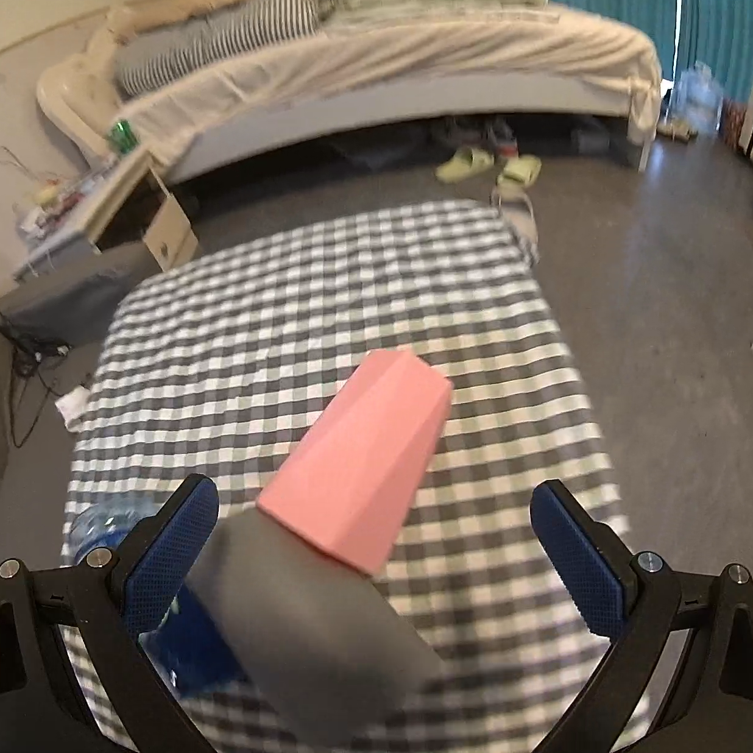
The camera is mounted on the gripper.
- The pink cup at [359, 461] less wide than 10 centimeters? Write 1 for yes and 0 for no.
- 1
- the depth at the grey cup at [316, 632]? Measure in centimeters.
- 11.0 centimeters
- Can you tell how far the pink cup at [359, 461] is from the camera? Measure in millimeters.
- 149 millimeters
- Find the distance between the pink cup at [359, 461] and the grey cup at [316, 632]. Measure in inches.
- 2.8 inches
